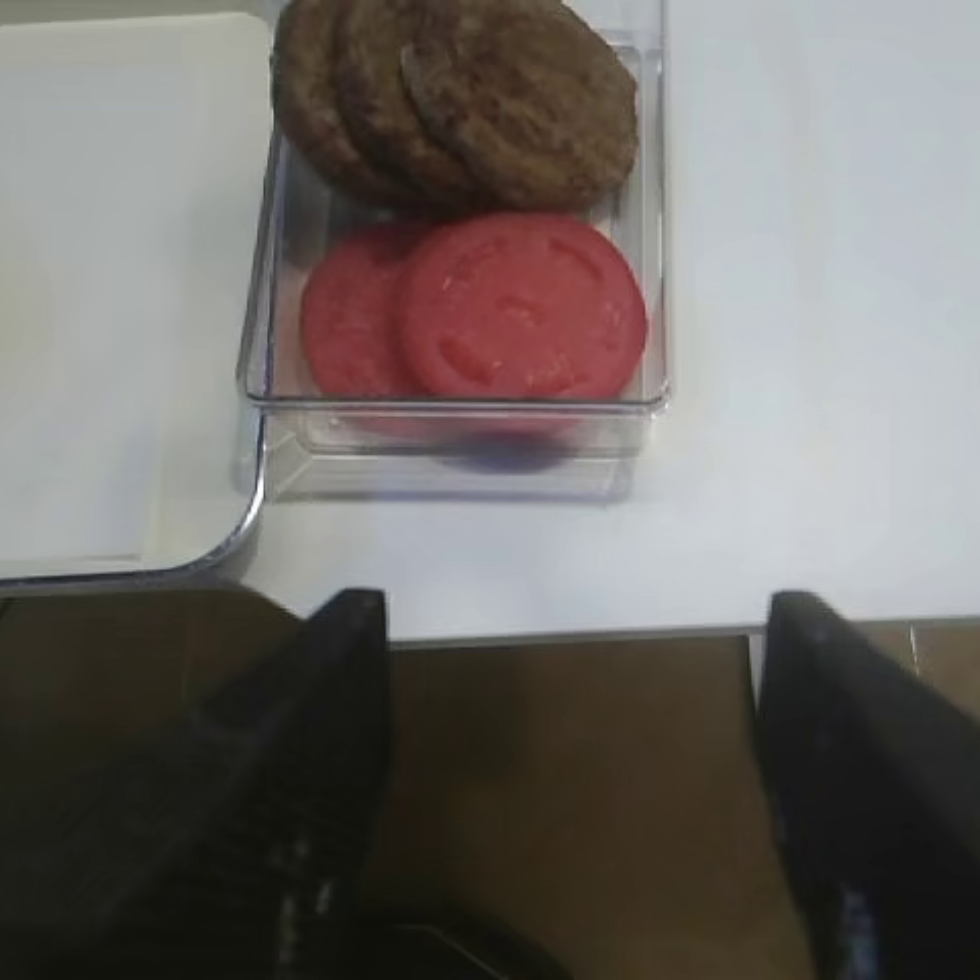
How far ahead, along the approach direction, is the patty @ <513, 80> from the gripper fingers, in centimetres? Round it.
27 cm
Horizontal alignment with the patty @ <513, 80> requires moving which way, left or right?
Left
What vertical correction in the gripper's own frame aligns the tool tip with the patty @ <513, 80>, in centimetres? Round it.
6 cm up
